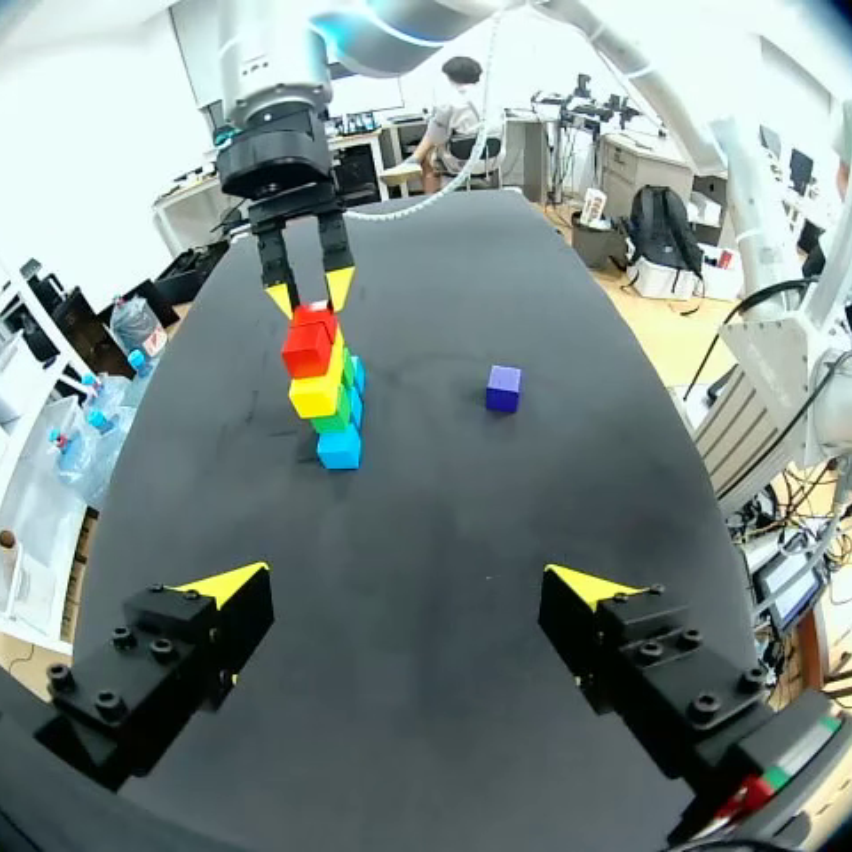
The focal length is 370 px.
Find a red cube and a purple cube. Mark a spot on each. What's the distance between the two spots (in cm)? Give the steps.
Red cube: pixel (306, 350), depth ≈ 26.6 cm
Purple cube: pixel (503, 391), depth ≈ 33.1 cm
Gap across the image ≈ 16.4 cm
Depth gap = 33.1 − 26.6 = 6.5 cm
Distance = √(gap across the image² + depth gap²) = √(16.4² + 6.5²) = 17.6 cm
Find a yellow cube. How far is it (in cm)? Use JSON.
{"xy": [313, 394], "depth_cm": 28.2}
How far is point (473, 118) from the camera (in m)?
1.465
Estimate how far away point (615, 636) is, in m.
0.063
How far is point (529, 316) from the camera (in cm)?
43.0
